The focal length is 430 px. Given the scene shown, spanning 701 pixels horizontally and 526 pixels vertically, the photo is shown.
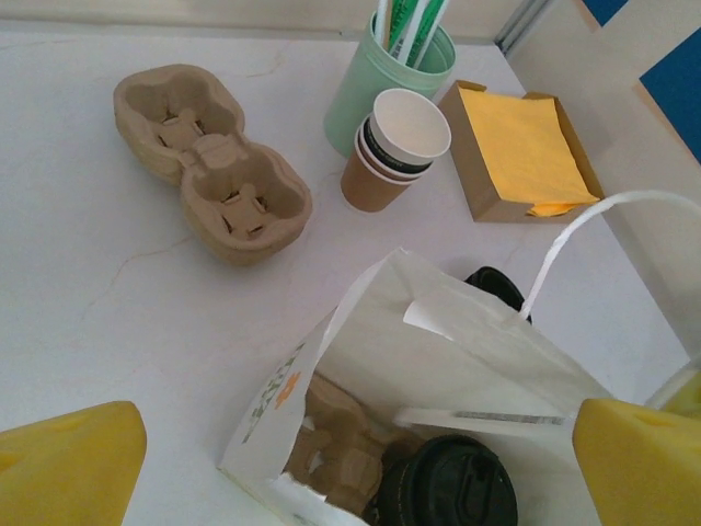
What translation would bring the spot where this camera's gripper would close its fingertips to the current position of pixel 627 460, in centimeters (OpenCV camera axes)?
(4.9, 0.1, -1.6)

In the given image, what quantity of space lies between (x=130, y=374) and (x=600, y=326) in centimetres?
58.8

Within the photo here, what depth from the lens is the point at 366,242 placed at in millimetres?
515

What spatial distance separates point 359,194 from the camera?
49.2cm

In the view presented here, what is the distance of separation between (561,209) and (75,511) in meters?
0.657

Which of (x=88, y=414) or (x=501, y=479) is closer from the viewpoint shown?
(x=88, y=414)

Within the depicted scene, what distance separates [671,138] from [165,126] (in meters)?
0.724

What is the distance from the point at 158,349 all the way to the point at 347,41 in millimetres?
545

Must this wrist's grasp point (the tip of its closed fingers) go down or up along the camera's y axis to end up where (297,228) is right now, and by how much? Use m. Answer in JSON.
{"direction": "up", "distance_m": 0.066}

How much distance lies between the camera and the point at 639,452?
0.075 metres

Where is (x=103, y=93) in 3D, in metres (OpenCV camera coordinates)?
(-0.275, -0.187, 0.473)

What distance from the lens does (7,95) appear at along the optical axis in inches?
17.02

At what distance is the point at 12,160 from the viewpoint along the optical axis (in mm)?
408

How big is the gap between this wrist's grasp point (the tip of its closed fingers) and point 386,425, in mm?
322

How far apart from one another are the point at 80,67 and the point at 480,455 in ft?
1.831

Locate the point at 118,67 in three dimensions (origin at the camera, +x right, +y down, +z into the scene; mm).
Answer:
(-269, -226, 494)

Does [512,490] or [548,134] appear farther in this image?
[548,134]

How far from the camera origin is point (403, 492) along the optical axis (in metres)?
0.300

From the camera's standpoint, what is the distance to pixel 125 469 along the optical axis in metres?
0.089

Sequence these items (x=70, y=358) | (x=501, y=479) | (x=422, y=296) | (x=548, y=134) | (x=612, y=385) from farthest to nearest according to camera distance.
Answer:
(x=548, y=134) > (x=612, y=385) > (x=70, y=358) > (x=501, y=479) > (x=422, y=296)

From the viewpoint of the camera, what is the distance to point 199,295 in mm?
419

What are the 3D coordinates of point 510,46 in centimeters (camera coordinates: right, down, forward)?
(31.6, -42.7, 84.5)

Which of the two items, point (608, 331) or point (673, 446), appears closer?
point (673, 446)

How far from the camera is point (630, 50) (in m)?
0.685

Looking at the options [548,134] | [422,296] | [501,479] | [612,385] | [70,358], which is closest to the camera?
[422,296]

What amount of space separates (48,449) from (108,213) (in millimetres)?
404

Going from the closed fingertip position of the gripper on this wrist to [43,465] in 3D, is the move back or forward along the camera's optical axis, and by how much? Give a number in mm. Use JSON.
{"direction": "back", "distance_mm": 26}
